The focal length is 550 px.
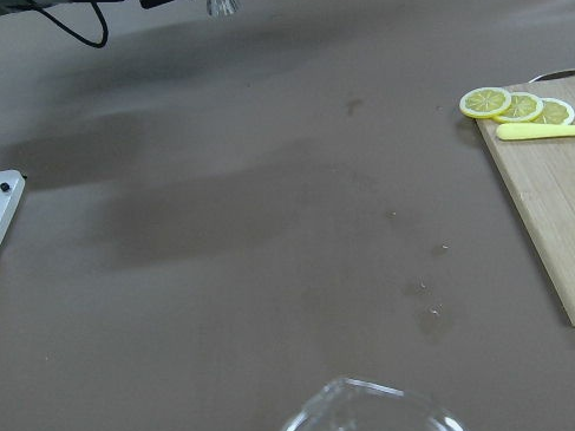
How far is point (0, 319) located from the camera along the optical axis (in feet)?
1.867

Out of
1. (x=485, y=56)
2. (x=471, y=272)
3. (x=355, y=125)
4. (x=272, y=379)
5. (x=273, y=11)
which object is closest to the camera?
(x=272, y=379)

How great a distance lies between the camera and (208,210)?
0.625 m

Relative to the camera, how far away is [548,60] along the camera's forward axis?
2.300 feet

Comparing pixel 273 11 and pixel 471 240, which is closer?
pixel 471 240

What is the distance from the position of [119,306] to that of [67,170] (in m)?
0.258

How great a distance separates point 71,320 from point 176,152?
25.5cm

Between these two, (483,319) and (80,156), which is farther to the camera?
(80,156)

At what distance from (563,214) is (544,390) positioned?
0.583 feet

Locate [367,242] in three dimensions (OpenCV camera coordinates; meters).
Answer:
(0.081, 0.027, 0.546)

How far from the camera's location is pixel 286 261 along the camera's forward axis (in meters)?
0.549

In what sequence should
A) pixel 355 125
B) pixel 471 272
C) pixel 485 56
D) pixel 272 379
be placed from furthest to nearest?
pixel 485 56 → pixel 355 125 → pixel 471 272 → pixel 272 379

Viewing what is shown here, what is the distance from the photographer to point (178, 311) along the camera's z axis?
532mm

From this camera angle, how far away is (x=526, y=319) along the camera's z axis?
1.486 feet

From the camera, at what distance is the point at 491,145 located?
59.3 centimetres

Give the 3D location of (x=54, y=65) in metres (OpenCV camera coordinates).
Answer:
(-0.385, -0.249, 0.943)

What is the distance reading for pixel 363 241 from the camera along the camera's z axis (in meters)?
0.549

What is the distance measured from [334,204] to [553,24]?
0.445 m

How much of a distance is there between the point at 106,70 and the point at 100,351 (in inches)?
21.08

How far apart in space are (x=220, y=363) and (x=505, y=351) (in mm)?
244

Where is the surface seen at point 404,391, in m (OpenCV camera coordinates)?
(0.094, 0.141, 0.428)

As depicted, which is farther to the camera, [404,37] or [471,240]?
[404,37]

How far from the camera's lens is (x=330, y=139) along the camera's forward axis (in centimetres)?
67.3
